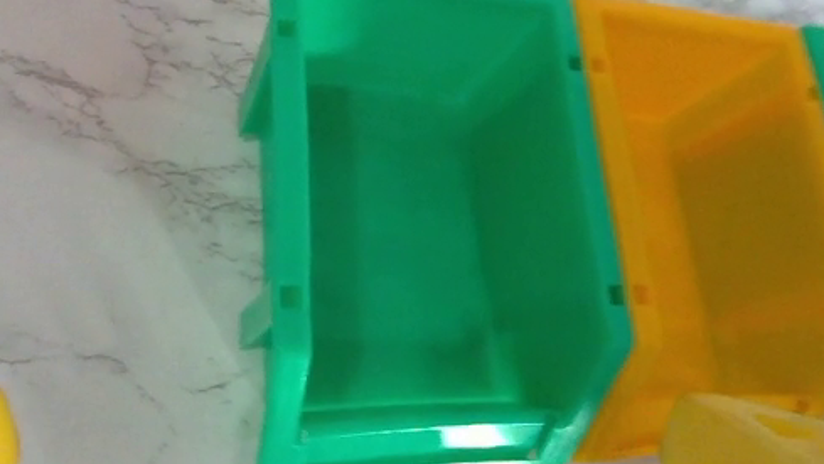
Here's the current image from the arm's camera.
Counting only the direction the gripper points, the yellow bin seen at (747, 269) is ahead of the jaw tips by 18.7 cm.
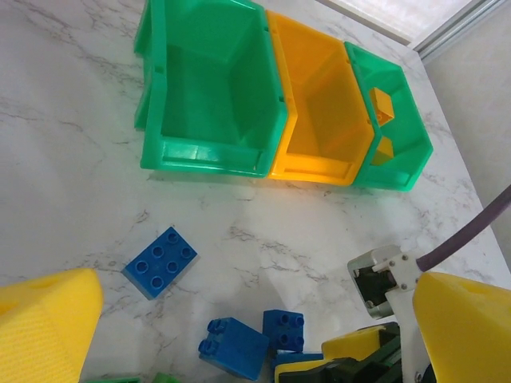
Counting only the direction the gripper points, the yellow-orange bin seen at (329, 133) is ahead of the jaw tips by 31.3 cm.
